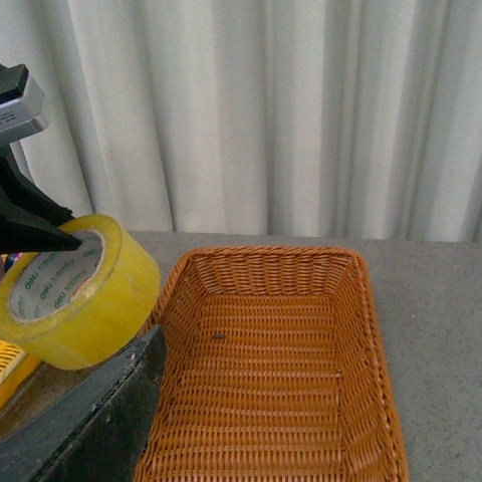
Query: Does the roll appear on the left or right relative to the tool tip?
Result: left
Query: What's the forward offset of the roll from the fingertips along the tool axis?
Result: around 12.5 cm
